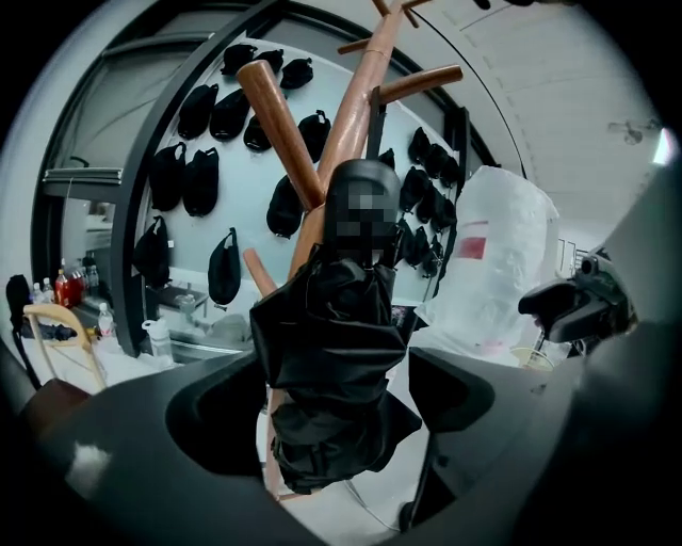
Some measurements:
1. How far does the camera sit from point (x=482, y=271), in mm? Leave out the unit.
307
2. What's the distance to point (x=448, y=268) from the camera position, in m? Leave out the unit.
0.412
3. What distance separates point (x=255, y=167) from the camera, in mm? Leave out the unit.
520
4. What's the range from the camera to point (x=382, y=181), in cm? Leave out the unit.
8.5
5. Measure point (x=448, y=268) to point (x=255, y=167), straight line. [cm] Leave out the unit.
76.2
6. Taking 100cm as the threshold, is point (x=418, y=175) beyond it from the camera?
Nope
